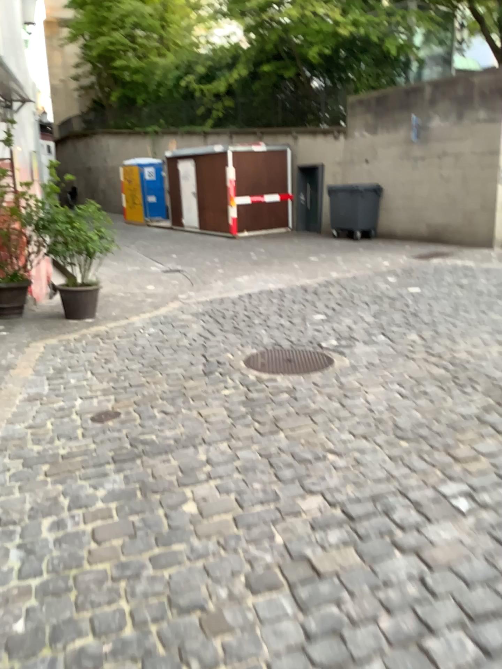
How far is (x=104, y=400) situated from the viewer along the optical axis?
3.76 m

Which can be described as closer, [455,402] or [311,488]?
[311,488]

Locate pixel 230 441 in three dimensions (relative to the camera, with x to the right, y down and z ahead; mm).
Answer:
(-122, 609, 3059)

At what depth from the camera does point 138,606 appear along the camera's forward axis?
1.88 m

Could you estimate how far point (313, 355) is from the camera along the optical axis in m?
4.52

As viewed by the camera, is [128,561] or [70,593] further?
[128,561]

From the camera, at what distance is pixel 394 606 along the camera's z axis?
186cm

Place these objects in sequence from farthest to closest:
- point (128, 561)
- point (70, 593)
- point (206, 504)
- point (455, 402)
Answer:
point (455, 402)
point (206, 504)
point (128, 561)
point (70, 593)

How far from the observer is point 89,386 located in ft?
13.2

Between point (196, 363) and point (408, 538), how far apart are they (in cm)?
258

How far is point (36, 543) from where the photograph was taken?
222 centimetres

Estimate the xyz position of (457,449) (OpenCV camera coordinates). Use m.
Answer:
(1.09, 0.62, 2.91)

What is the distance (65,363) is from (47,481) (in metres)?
2.07

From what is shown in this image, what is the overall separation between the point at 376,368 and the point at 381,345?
635mm

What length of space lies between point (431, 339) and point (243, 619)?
357 cm

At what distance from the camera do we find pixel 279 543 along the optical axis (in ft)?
7.18

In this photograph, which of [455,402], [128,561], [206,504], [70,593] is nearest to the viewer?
[70,593]

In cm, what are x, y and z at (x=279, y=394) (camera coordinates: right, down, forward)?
(19, 42, 373)

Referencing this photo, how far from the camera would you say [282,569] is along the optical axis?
2.04 m

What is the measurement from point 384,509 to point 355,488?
0.19m

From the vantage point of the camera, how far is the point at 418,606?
1.85 m

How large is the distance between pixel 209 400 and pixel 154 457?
838 mm
